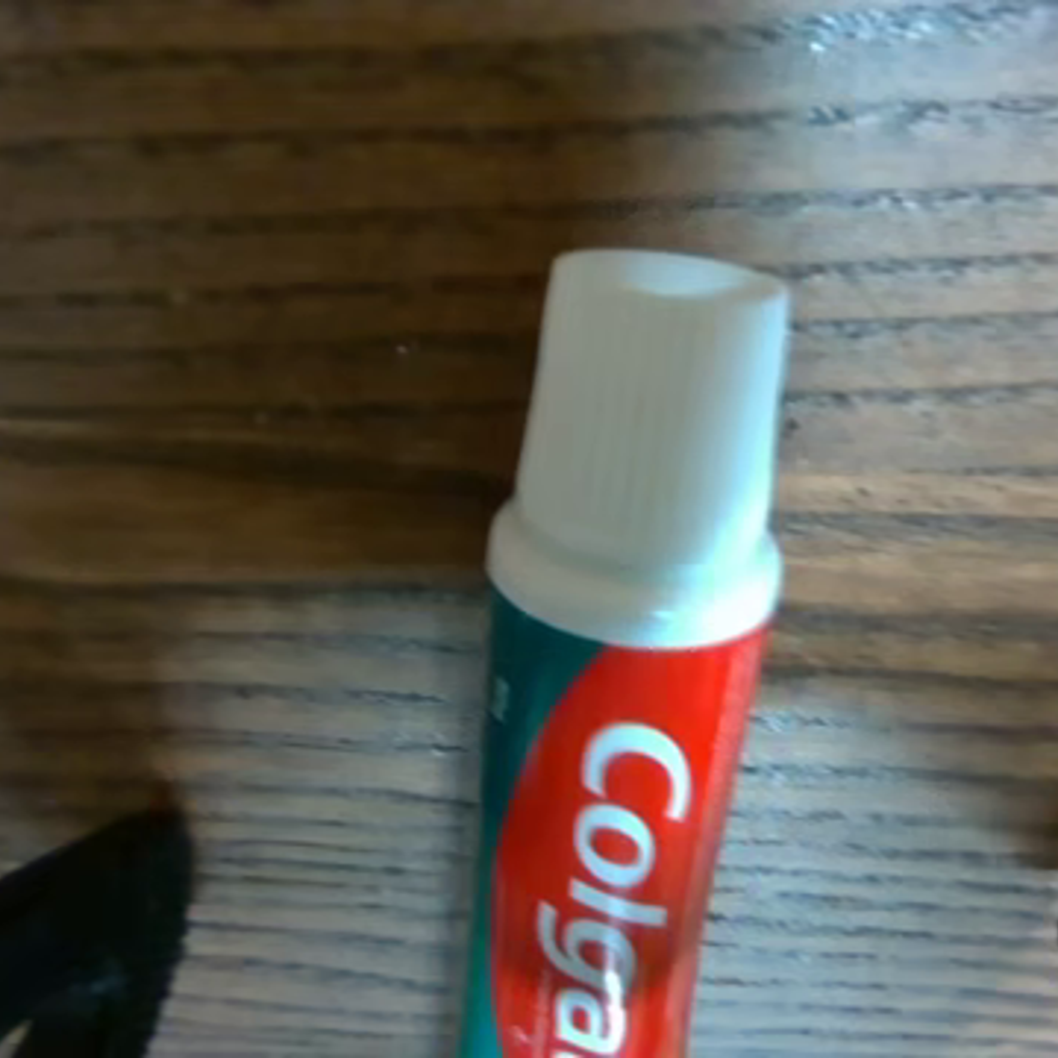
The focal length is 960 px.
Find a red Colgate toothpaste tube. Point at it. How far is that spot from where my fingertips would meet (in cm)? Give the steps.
Where the fingertips would meet: pixel (613, 870), depth ≈ 9.5 cm
Red Colgate toothpaste tube: pixel (636, 568), depth ≈ 6.2 cm
Ahead = object depth − fingertip depth = 6.2 − 9.5 = -3.3 cm
Right of the fingertips ≈ 0.2 cm
Down from the fingertips ≈ -3.1 cm
Total distance = √(ahead² + right² + down²) = √((-3.3)² + 0.2² + (-3.1)²) = 4.5 cm
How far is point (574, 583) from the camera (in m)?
0.063
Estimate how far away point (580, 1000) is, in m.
0.077
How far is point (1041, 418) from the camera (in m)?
0.081
